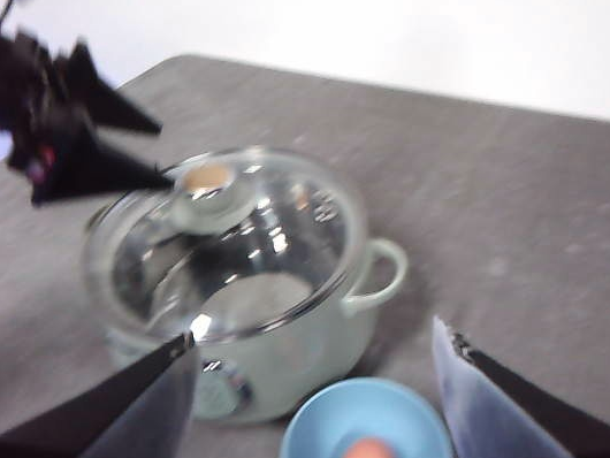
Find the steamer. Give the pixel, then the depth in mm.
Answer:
(288,349), 378 mm

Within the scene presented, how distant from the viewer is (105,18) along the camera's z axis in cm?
114.7

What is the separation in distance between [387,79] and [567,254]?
45.1 cm

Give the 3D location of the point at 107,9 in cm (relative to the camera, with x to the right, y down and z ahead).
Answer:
(-41.5, -46.2, 112.6)

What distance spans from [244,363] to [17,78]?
0.24 m

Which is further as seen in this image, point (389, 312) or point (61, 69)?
point (389, 312)

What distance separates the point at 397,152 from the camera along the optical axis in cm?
72.5

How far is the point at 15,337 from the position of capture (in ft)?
1.85

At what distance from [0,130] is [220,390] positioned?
23.4 centimetres

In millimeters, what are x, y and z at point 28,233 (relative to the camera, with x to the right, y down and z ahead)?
(-363, 6, 697)

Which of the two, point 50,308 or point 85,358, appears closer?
point 85,358

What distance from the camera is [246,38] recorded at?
3.219 feet

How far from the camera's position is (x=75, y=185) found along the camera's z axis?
38.2 centimetres

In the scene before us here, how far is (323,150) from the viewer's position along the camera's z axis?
2.470 ft

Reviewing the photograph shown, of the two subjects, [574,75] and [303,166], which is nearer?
[303,166]

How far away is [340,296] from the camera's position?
0.39 metres

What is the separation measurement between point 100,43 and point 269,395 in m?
1.07

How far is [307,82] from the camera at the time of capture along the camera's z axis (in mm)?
925
